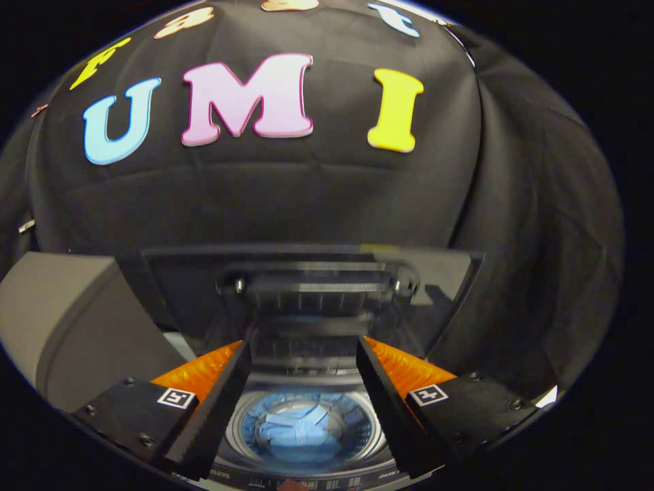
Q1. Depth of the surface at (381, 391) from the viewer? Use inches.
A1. approx. 3.3 inches

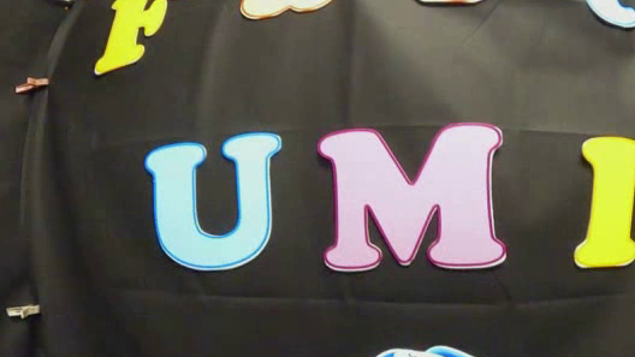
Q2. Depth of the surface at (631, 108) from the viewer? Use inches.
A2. approx. 25.8 inches

